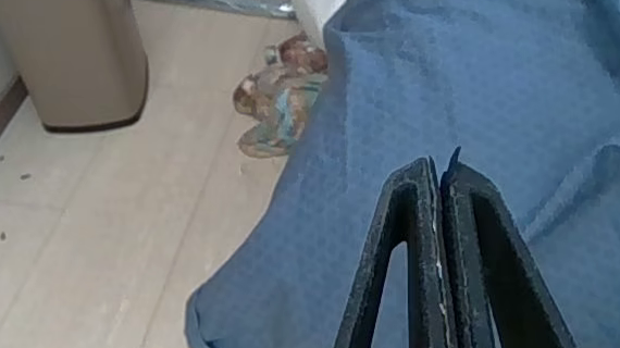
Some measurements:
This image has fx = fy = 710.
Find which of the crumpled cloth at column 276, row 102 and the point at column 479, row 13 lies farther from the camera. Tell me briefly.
It's the crumpled cloth at column 276, row 102.
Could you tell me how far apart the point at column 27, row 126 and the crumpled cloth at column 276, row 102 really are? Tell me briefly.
Straight line: 0.45 metres.
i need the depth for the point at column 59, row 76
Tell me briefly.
1.22 metres from the camera.
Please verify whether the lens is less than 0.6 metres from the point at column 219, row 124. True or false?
false
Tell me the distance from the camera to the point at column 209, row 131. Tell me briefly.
1.27 metres or so.
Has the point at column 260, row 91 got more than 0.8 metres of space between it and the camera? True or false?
true
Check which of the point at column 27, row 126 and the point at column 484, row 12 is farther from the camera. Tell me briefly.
I think the point at column 27, row 126.
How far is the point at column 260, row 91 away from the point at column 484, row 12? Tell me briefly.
My estimate is 0.95 metres.
